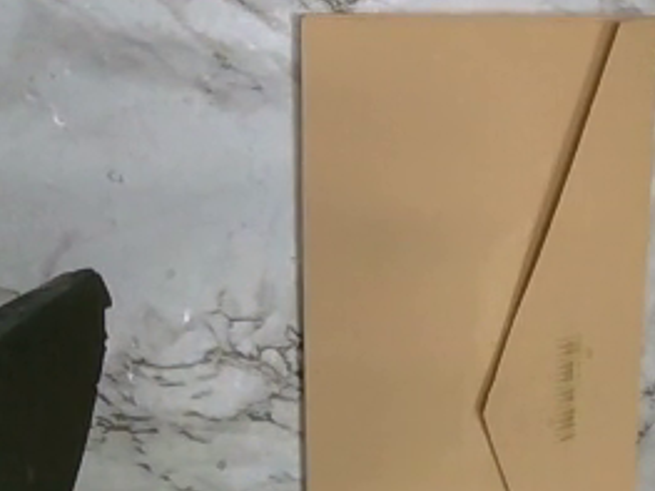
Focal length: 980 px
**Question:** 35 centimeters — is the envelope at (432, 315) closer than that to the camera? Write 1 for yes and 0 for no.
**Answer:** 1

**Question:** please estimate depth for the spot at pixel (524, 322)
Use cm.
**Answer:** 28.3 centimeters

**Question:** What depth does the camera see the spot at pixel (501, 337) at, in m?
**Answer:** 0.281 meters

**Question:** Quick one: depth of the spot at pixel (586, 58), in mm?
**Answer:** 271 millimeters

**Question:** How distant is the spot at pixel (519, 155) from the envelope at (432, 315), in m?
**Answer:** 0.051 meters

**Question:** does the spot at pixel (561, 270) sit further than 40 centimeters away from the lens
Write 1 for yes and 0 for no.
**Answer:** 0

